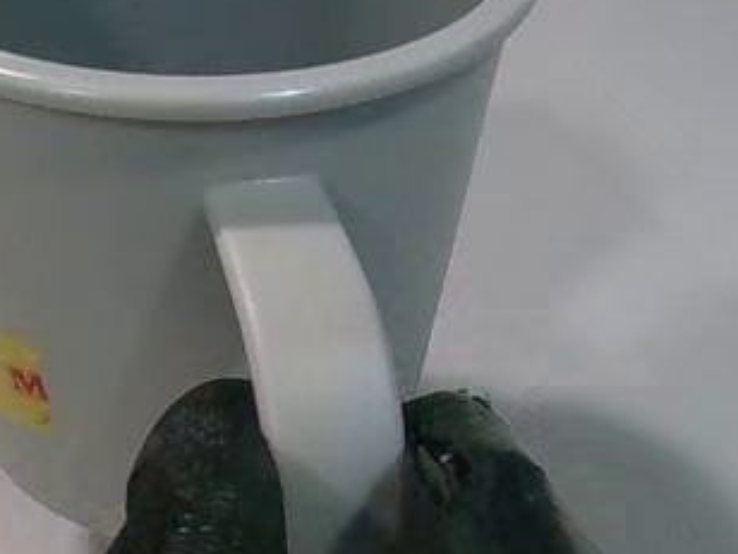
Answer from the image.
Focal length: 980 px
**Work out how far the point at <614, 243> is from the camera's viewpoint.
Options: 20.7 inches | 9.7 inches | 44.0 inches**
9.7 inches

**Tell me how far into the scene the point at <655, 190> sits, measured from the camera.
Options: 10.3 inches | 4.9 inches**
10.3 inches

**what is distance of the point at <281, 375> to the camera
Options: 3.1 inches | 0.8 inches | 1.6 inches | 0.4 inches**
3.1 inches

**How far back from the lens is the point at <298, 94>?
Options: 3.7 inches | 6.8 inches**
3.7 inches

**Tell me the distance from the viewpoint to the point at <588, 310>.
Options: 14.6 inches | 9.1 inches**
9.1 inches

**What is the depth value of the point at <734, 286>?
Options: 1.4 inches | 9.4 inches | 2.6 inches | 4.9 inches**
9.4 inches

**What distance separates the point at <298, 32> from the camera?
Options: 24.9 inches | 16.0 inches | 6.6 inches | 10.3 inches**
6.6 inches

